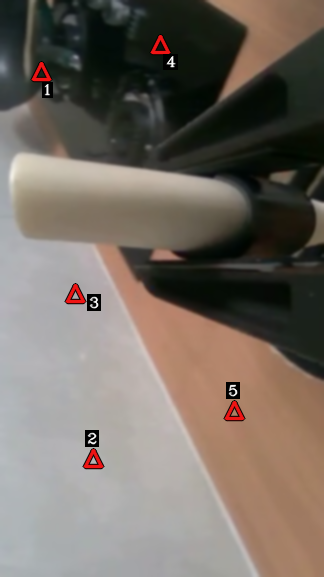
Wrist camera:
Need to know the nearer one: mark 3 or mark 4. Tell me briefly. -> Closer: mark 4
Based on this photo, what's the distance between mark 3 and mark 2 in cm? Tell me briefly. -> 25.8 cm or so.
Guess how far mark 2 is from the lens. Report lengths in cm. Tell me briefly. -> Approximately 61.2 cm.
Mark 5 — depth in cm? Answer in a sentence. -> It's about 57.3 cm away.
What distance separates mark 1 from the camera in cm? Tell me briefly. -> Maybe 73.2 cm.
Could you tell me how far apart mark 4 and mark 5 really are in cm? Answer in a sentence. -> They're about 48.5 cm apart.
